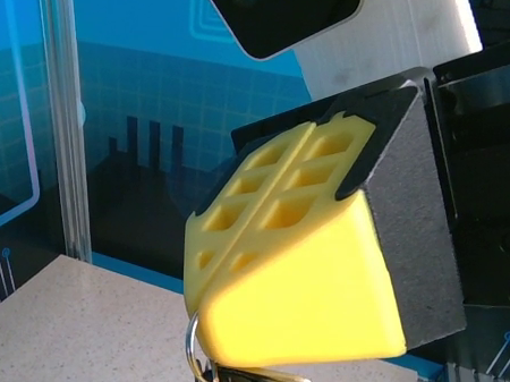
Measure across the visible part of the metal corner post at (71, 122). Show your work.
Actual span ≈ 5.1 cm
Endpoints: (53, 124), (82, 121)
Span in the image = √((82 - 53)² + (124 - 121)²) = 29 px
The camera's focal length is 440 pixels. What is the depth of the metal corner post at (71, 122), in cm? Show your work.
Distance = focal length · actual span / span in the image = 440 · 5.1 / 29 = 77.4 cm
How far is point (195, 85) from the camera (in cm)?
67.0
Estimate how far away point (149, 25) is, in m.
0.65
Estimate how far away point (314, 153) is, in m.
0.10
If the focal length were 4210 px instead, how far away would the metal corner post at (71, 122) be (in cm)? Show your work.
Distance = focal length · actual span / span in the image = 4210 · 5.1 / 29 = 740.4 cm
